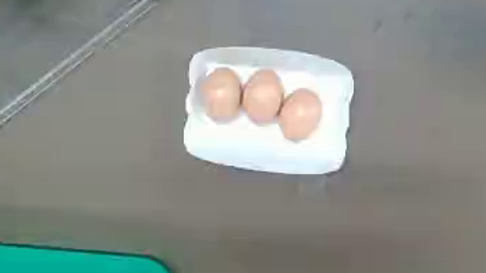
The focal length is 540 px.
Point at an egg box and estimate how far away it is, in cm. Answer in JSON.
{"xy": [243, 145], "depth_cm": 57.8}
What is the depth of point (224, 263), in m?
0.625
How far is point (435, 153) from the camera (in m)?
0.601
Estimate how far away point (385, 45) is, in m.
0.580
